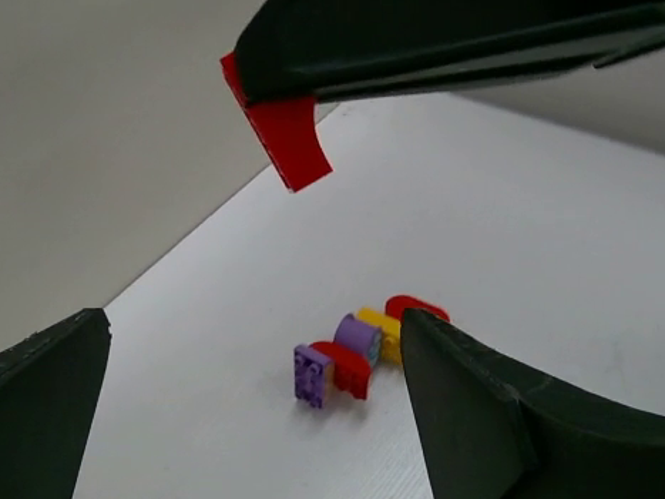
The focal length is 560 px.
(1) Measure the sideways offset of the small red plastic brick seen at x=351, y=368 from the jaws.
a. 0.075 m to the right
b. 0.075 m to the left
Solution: a
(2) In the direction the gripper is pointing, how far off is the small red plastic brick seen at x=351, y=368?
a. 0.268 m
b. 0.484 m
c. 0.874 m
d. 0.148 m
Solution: d
